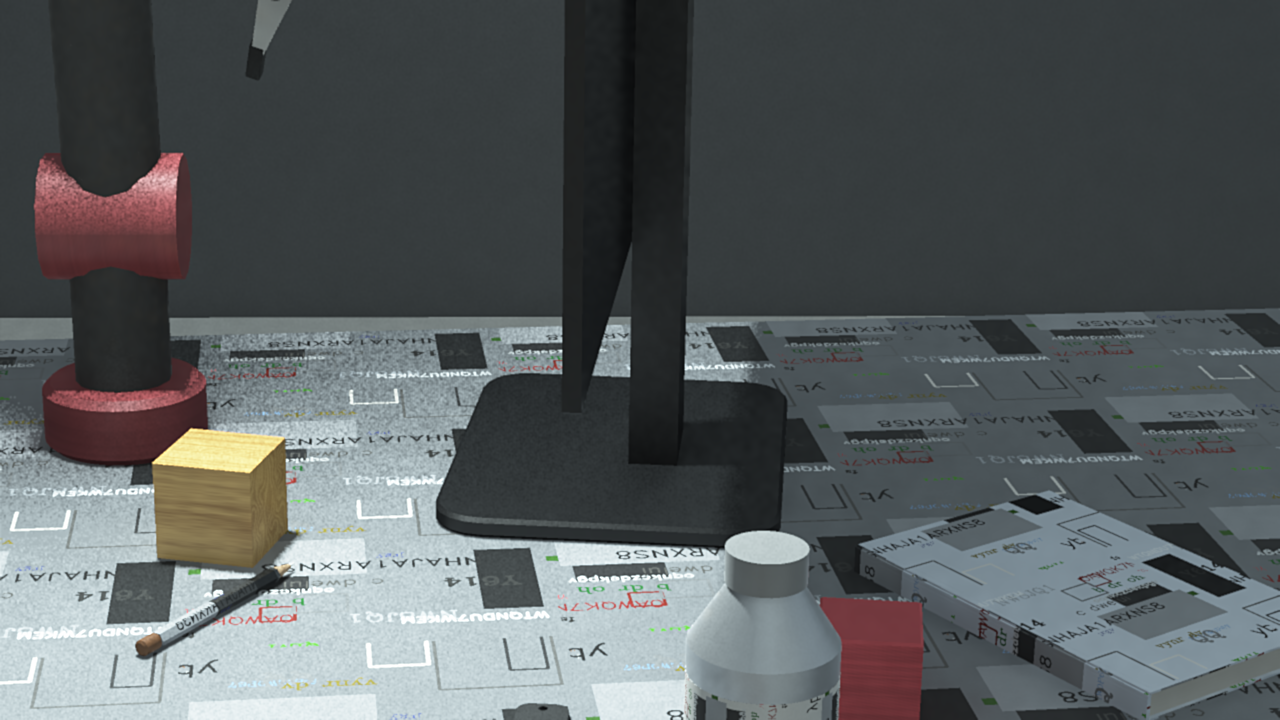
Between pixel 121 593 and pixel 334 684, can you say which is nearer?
pixel 334 684

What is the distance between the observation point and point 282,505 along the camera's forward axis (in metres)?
1.16

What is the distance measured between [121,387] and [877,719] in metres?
0.47

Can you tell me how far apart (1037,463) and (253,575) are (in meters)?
0.42

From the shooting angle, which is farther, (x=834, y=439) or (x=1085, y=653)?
(x=834, y=439)

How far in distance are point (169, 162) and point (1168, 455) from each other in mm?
546

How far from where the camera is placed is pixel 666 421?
1222mm

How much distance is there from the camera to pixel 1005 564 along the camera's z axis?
110.8cm

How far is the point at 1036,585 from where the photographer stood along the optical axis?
3.563ft

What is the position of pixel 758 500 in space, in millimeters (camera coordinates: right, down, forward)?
(58, 69, 1186)

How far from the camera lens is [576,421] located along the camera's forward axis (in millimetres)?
1289

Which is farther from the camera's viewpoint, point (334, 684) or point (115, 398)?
point (115, 398)

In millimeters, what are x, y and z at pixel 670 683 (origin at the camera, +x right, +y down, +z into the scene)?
(13, 137, 1016)

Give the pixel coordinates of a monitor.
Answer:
(669,442)

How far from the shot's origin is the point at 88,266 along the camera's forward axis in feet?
4.01

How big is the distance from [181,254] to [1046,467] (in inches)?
18.23

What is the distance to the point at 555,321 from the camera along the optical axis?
12.406 ft

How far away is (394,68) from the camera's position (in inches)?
144.11

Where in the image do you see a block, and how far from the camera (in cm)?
(878, 657), 96.1 cm
